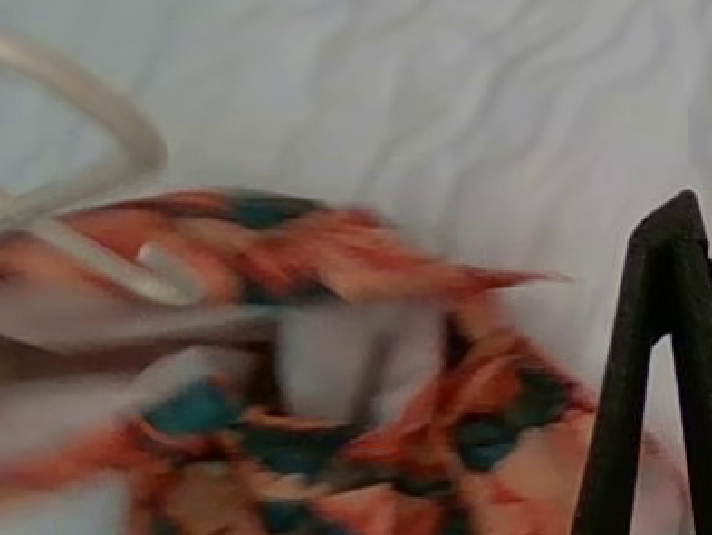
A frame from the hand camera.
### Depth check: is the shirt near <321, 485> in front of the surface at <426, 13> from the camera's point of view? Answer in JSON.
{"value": true}

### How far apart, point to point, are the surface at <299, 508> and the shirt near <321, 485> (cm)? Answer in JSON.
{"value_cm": 1.6}

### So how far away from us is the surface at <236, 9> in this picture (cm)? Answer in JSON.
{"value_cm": 79.4}

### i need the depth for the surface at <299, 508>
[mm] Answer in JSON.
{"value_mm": 609}

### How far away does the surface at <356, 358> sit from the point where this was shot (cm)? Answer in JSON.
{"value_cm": 61.7}

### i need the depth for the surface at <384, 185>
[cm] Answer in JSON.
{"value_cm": 70.8}

